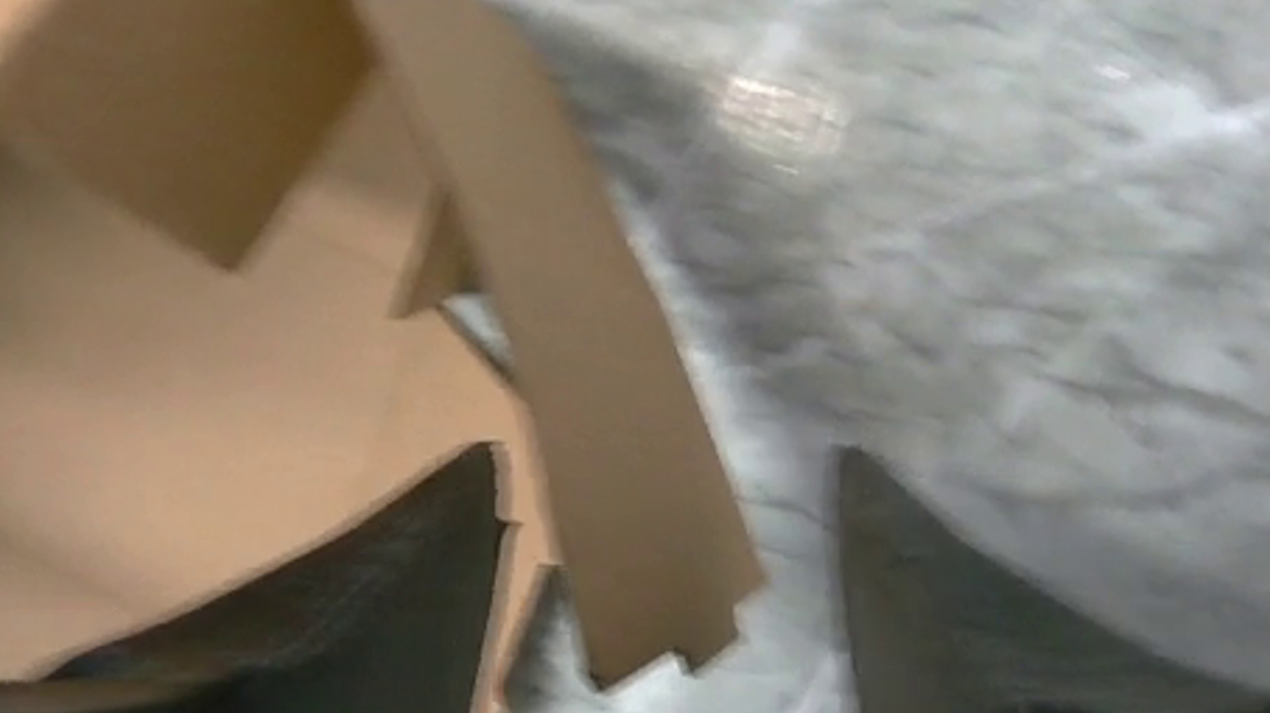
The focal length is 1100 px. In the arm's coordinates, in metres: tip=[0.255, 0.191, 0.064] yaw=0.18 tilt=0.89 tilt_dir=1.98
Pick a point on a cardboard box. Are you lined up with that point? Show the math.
Cardboard box: at (152, 121)
Going straight down, the gripper lands at: (758, 433)
Gap right in the image ≈ -0.051 m
Gap up in the image ≈ 0.044 m
Image right, in the arm's axes = (cos(yaw), sin(yaw)) = (cos(0.18), sin(0.18)) = (0.984, 0.179)
Image up, in the arm's axes = (-sin(yaw), cos(yaw)) = (-0.179, 0.984)
Move = gap right × image right + gap up × image up = -0.051 × (0.984, 0.179) + 0.044 × (-0.179, 0.984) = (-0.058, 0.034) m
Target = tip + move = (0.255, 0.191) + (-0.058, 0.034) = (0.197, 0.225) m
Distance to move = √((-0.058)² + 0.034²) = 0.067 m
Lined up (within 0.02 m)? 0.067 ≥ 0.02, so no
